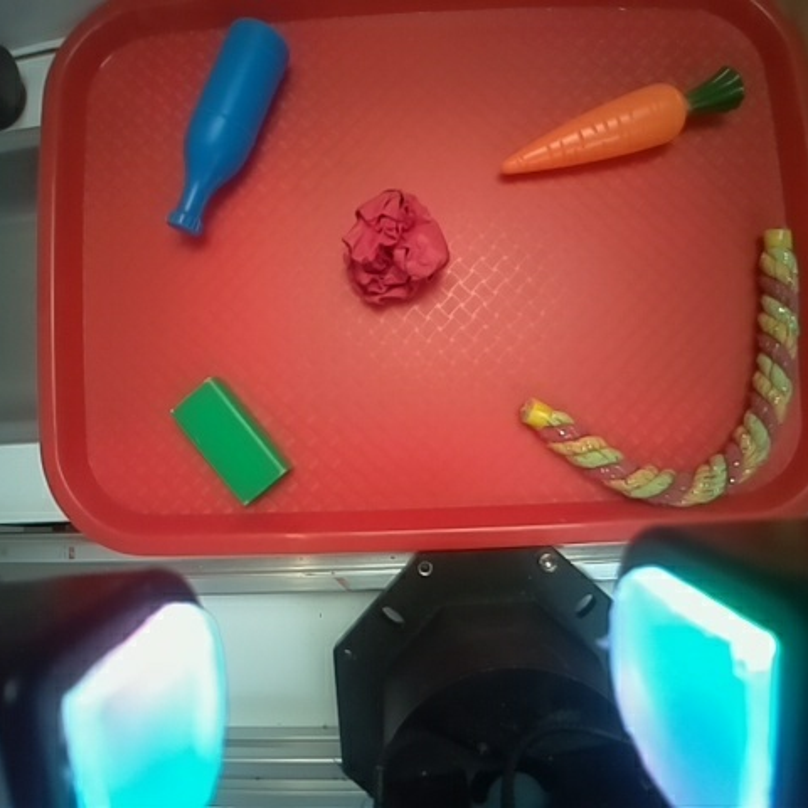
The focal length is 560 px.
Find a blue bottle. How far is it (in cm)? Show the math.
Position in the image: (249, 66)
Edge pixels: (194, 114), (255, 140)
Apparent size = sqrt((255 - 194)^2 + (140 - 114)^2) = 66 px
True size ≈ 3.0 cm
Depth = focal length * true size / apparent size = 560 * 3.0 / 66 = 25.5 cm
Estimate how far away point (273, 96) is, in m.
0.286
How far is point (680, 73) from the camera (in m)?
0.282
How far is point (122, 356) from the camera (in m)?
0.285
